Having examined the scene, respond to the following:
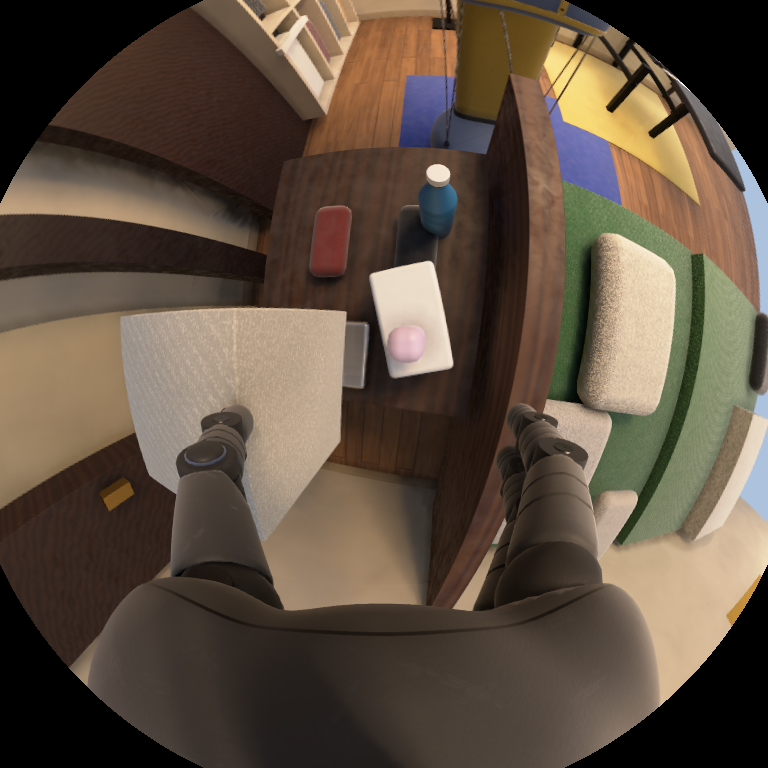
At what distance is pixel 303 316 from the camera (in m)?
0.22

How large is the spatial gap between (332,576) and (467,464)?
2.115 ft

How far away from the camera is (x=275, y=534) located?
2.880 ft

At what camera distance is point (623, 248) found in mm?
412

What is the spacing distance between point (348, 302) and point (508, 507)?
0.56m

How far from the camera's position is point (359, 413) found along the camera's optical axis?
1370 mm

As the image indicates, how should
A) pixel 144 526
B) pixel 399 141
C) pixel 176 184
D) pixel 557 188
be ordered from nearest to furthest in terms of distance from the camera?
pixel 557 188
pixel 144 526
pixel 176 184
pixel 399 141

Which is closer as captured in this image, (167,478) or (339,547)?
(167,478)

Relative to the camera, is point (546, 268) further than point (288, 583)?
No

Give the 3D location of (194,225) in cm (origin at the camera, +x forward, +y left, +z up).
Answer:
(76.1, 84.4, 70.6)

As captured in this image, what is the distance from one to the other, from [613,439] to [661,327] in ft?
1.48

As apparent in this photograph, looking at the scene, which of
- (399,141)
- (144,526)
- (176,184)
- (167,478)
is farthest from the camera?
(399,141)

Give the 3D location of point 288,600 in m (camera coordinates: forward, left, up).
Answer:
(0.595, 0.318, -0.722)

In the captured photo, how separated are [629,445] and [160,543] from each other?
174.9 cm

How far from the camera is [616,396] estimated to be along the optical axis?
517mm

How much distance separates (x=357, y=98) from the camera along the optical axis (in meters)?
0.87

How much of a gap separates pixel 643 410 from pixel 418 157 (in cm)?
98.1

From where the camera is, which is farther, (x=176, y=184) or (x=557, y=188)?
(x=176, y=184)

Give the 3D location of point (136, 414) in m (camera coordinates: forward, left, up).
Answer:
(0.190, 0.277, -0.034)

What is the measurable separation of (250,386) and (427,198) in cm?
37.8

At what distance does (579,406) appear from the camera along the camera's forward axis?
0.60 meters

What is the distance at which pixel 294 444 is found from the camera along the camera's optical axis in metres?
0.24

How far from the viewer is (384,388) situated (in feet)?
2.01
